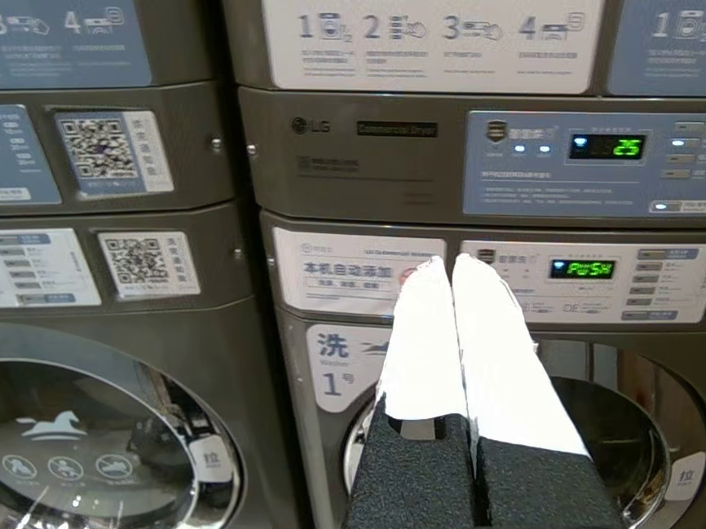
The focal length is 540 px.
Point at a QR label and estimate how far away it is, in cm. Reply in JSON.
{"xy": [148, 255], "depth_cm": 62.1}
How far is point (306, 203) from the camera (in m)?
0.56
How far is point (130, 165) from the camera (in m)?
0.56
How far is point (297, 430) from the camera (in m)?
0.81
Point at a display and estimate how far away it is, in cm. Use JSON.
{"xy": [590, 145], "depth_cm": 50.4}
